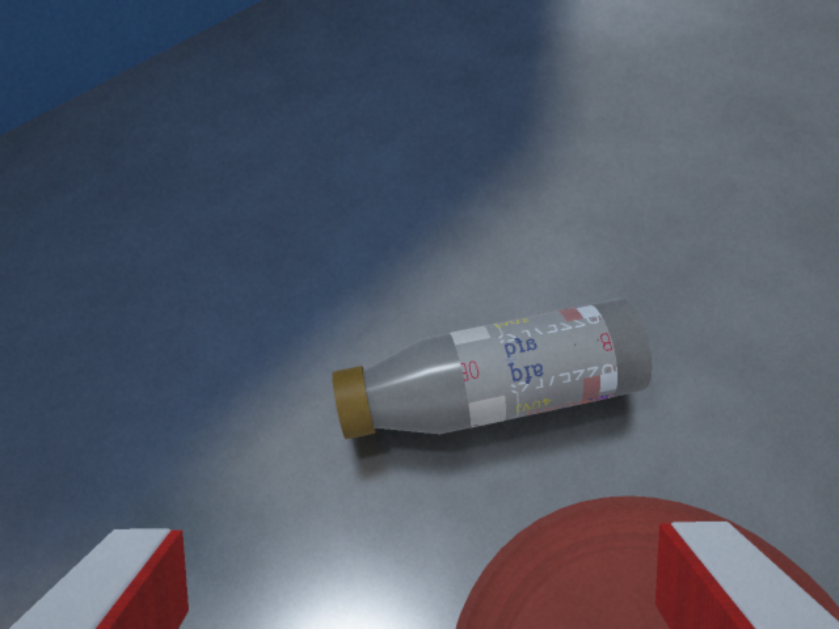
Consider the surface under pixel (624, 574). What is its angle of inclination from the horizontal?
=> About 0 deg
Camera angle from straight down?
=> About 39 deg
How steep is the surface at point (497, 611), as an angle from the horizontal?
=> About 32 deg
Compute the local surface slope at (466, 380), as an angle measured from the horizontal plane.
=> About 34 deg
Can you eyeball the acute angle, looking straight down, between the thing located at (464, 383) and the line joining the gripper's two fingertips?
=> About 11 deg
